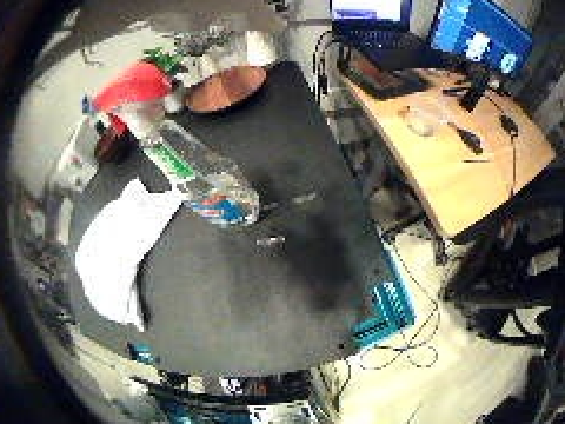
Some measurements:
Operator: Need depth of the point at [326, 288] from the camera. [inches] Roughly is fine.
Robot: The point at [326, 288] sits about 10 in away.
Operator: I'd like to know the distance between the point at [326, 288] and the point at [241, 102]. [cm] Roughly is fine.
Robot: My estimate is 51 cm.
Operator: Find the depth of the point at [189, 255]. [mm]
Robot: Depth: 326 mm.
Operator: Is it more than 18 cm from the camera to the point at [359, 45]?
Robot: yes
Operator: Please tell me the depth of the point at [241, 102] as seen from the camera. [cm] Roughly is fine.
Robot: I'd say 46 cm.
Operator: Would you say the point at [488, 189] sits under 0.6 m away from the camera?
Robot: yes
